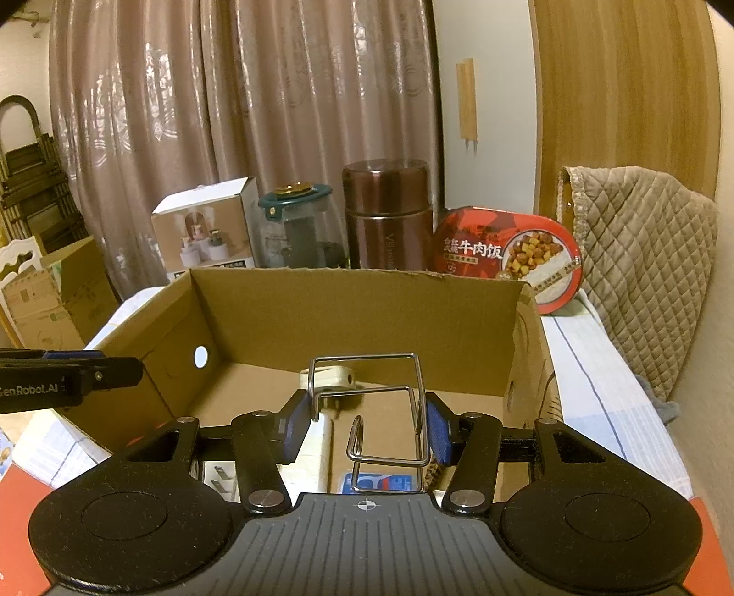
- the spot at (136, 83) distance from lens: 39.3 inches
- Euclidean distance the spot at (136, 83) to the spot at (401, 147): 48.7 inches
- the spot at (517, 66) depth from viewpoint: 16.9 inches
